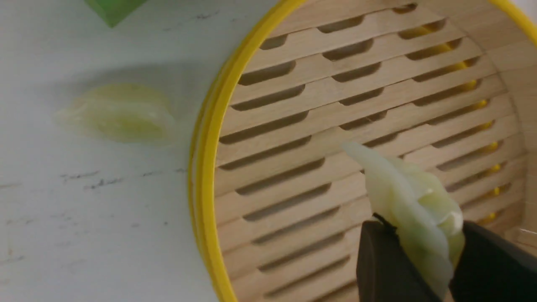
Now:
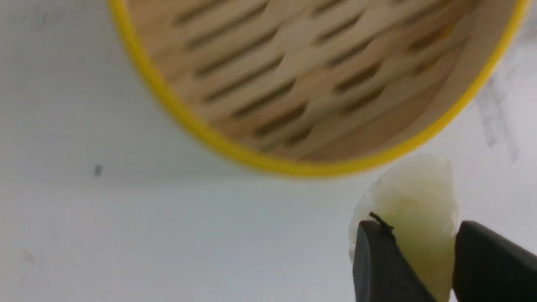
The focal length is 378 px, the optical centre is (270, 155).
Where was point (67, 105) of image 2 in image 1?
[102, 282]
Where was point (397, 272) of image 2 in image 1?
on the gripper
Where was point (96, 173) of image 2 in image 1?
out of view
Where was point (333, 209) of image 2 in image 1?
out of view
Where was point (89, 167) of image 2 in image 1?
out of view
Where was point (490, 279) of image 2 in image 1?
on the gripper
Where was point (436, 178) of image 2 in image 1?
out of view
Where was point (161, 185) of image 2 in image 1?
out of view
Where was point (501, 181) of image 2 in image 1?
out of view
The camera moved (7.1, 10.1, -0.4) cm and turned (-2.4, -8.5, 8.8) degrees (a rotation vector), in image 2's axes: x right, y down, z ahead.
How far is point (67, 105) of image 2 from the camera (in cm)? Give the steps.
Same point in image 1: (102, 282)
Lens distortion: small
Corrected for the turn = (102, 282) rotated by (2.4, 8.5, -8.8) degrees = (185, 277)
Parallax in y = 277 - 105 = 172 px
Pixels from centre = 277 - 155 = 122 px
Depth = (focal length * move down - pixels from centre * move ahead) / parallax = (378 * 10.1 - 122 * (-0.4)) / 172 = (3817.8 - (-48.8)) / 172 = 3866.6 / 172 = 22.5 cm
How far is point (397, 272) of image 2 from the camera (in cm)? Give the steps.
Same point in image 1: it moves with the camera, so can't triangulate
Estimated depth: about 8.4 cm
